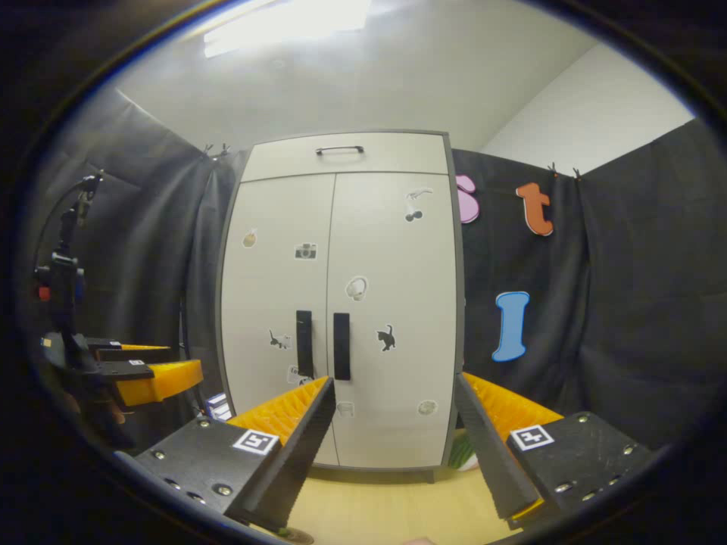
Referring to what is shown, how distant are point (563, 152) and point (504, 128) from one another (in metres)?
0.928

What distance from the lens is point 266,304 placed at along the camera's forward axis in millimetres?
480

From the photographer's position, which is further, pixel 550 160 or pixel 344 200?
pixel 550 160

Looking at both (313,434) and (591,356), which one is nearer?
(313,434)

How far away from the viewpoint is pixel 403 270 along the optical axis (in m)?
0.467

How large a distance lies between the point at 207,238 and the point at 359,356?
80.9 centimetres

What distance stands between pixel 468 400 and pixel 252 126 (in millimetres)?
2454

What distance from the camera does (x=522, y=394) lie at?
74.5 centimetres

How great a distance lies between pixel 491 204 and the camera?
2.776 ft

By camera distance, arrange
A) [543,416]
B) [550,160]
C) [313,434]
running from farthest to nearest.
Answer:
[550,160]
[313,434]
[543,416]

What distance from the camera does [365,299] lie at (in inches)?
18.21

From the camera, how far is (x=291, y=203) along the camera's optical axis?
51.0 cm

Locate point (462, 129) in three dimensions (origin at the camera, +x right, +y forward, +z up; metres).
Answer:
(0.869, 1.762, 1.538)

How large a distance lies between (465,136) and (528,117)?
0.716 m

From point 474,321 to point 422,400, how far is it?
487 millimetres

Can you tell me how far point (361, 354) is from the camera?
1.461 ft

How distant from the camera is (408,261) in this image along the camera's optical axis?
1.539ft

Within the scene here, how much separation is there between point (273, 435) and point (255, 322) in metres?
0.452

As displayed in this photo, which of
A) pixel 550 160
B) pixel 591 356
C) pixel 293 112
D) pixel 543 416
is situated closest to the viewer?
pixel 543 416

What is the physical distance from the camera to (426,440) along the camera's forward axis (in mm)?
403

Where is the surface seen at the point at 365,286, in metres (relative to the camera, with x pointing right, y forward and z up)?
(0.003, 0.466, -0.031)

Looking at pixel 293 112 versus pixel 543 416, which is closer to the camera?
pixel 543 416

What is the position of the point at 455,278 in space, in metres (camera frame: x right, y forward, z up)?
(0.183, 0.458, -0.012)
